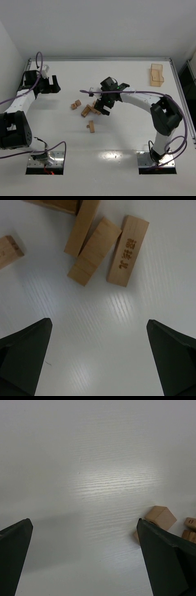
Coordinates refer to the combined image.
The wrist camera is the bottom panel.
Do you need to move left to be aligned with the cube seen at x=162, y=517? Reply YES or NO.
NO.
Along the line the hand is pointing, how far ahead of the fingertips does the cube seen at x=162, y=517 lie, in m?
0.074
